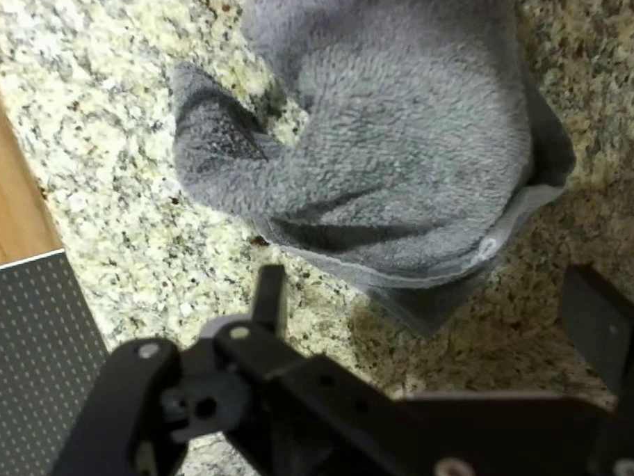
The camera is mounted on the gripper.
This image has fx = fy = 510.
what depth is the grey towel at [412, 143] at
[A] 10.8 centimetres
[B] 18.5 centimetres
[B]
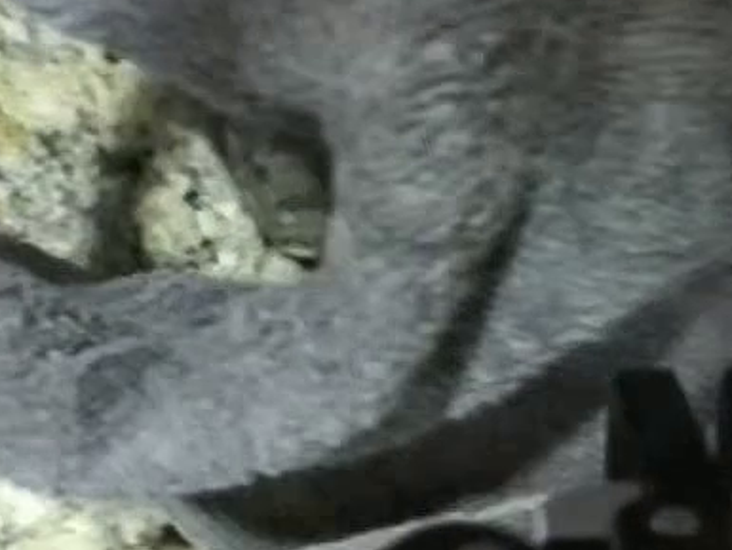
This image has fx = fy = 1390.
what depth is point [118, 476] at
[A] 93.0 centimetres
[B] 43.3 centimetres
[C] 20.1 centimetres
[C]
